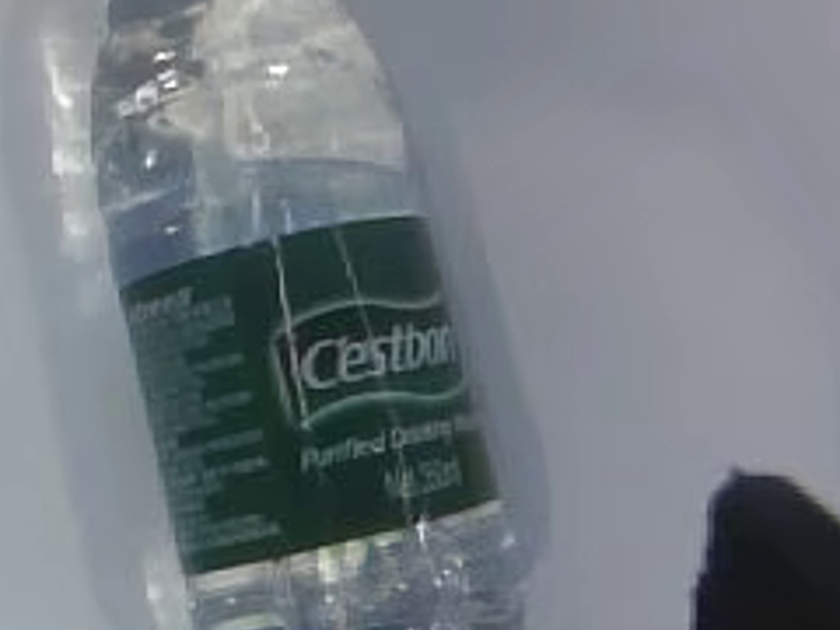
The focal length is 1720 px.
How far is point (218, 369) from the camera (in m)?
0.296
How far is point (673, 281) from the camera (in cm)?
36.0
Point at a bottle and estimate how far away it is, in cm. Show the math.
Location: (344, 537)
Edge pixels: (120, 285), (419, 210)
Span in the image = √((419 − 120)² + (285 − 210)²) = 308 px
True span ≈ 5.6 cm
Distance from the camera = focal length × true span ÷ span in the image = 1720 × 5.6 ÷ 308 = 31.3 cm
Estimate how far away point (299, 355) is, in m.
0.293
